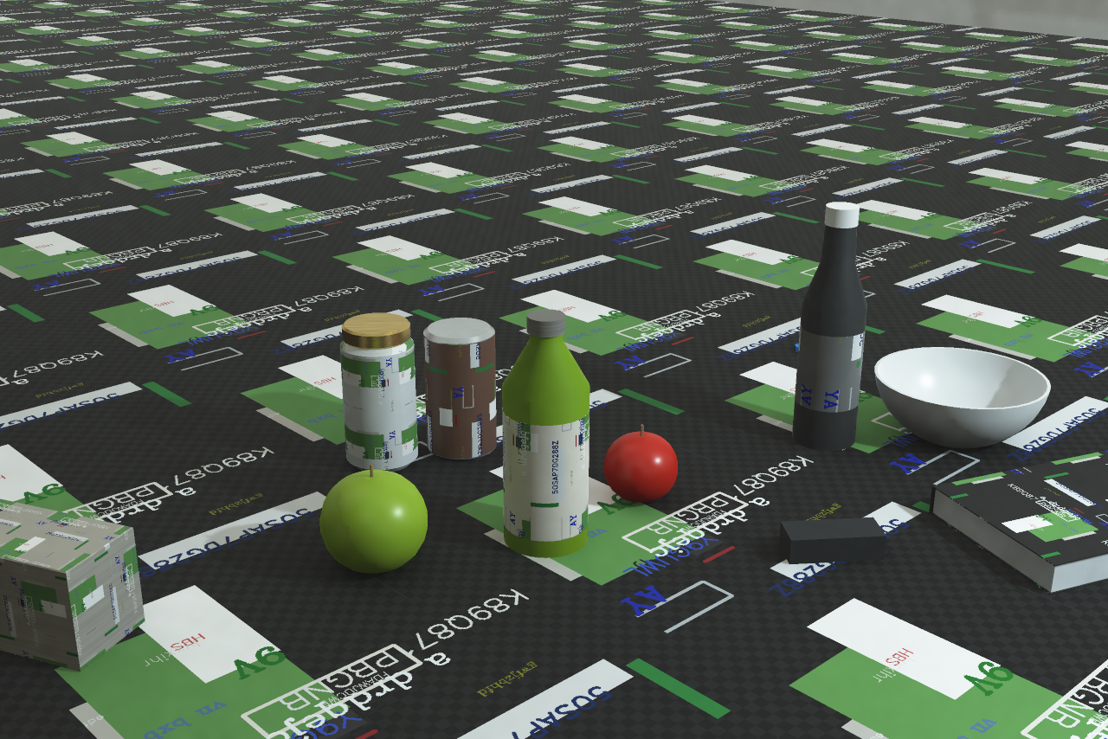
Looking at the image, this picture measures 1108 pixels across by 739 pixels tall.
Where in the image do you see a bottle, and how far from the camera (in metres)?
(545, 444), 1.027 metres

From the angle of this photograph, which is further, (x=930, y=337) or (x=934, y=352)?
(x=930, y=337)

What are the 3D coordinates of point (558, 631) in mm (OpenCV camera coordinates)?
(3, 191, 963)

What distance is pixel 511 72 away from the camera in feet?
11.347

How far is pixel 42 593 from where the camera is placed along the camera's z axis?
0.899 meters

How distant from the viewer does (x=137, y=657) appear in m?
0.930

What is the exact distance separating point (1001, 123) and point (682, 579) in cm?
208.9

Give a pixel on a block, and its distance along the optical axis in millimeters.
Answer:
(832, 540), 1051 millimeters

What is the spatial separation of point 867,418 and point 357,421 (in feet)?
1.682

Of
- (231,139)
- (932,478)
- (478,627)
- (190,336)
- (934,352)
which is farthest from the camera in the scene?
(231,139)

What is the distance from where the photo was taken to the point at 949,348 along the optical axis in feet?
4.421

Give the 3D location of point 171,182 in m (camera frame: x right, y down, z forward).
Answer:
(-0.660, -0.324, 2.284)

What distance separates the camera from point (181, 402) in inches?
53.66

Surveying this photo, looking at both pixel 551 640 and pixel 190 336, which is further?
pixel 190 336

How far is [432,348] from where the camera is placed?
1197 mm

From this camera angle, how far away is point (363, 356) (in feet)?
3.814

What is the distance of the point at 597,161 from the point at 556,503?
1488mm

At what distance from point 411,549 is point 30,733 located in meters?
0.299

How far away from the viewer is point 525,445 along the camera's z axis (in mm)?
1032
